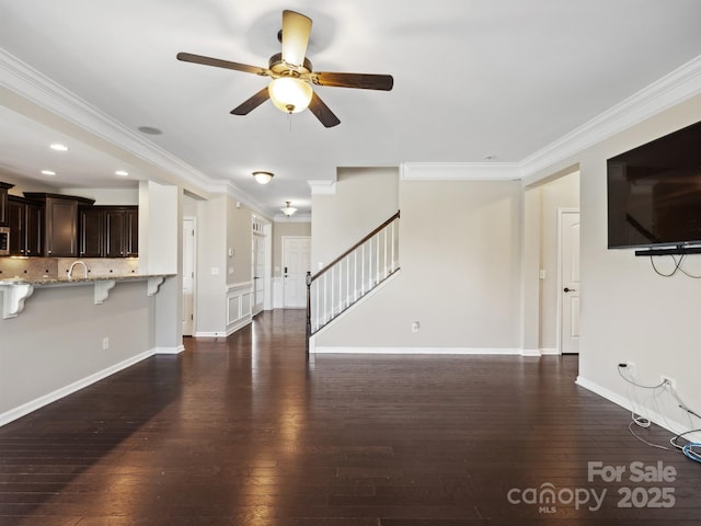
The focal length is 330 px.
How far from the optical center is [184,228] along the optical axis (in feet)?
19.2

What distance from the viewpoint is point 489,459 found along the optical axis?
2223 millimetres

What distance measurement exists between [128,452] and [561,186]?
572 cm

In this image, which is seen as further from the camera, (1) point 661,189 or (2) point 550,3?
(1) point 661,189

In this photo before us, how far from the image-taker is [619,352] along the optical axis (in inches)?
124

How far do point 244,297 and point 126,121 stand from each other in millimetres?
4174

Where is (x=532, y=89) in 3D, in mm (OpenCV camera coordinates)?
(1489, -1418, 2705)

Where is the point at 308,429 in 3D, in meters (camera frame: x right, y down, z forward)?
(-0.33, 1.31, 2.61)

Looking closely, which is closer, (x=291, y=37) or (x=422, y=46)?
(x=291, y=37)

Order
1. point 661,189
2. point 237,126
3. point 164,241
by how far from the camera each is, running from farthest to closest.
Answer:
point 164,241 > point 237,126 > point 661,189

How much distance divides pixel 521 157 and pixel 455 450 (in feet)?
12.3

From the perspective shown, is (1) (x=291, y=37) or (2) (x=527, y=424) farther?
(2) (x=527, y=424)

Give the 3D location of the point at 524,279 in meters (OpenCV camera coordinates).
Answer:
(2.47, 0.24, 4.72)

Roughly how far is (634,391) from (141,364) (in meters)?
5.36

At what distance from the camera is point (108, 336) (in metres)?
3.83

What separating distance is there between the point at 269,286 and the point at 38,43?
726cm

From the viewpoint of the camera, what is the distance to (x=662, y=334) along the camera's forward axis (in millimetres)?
2719

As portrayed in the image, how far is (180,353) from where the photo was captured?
186 inches

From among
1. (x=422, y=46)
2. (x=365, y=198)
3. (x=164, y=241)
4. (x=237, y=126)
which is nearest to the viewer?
(x=422, y=46)

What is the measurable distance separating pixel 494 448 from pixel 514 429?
398 millimetres

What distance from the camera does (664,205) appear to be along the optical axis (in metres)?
2.56

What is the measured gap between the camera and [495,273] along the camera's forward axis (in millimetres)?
4812

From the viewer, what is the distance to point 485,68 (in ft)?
7.93
